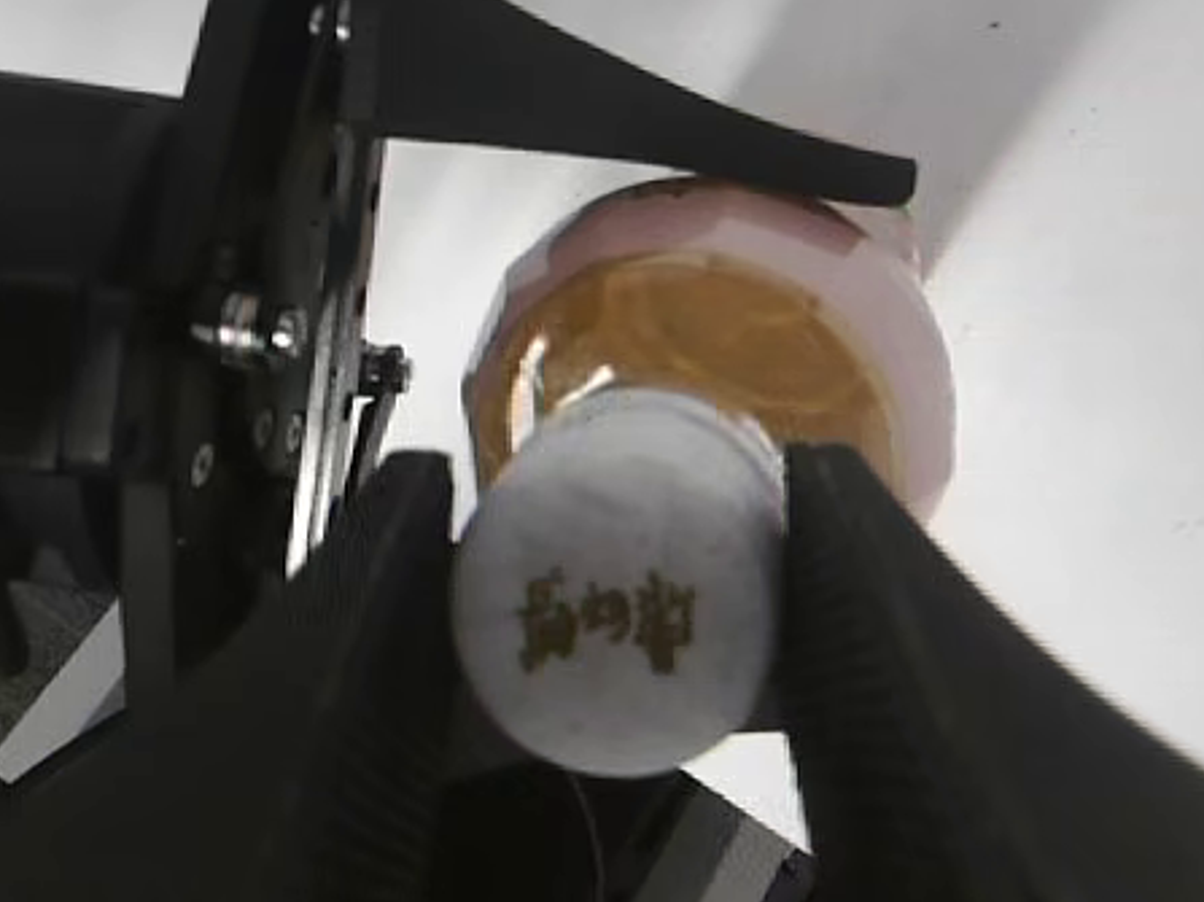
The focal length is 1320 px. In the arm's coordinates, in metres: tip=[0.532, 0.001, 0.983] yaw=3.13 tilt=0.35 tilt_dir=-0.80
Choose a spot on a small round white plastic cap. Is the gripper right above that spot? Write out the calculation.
Small round white plastic cap: pixel (615, 615)
Spot straight below the gripper: (623, 551)
Gap right in the image: about 0.002 m
Gap up in the image: about -0.001 m
Image right, in the arm's axes = (cos(yaw), sin(yaw)) = (cos(3.13), sin(3.13)) = (-1.000, 0.012)
Image up, in the arm's axes = (-sin(yaw), cos(yaw)) = (-0.012, -1.000)
Move = gap right * image right + gap up * image up = 0.002 * (-1.000, 0.012) + (-0.001) * (-0.012, -1.000) = (-0.002, 0.001) m
Goal = tip + move = (0.532, 0.001) + (-0.002, 0.001) = (0.530, 0.002) m
Distance to move = sqrt((-0.002)^2 + 0.001^2) = 0.002 m
Lined up (within 0.02 m)? 0.002 < 0.02, so yes
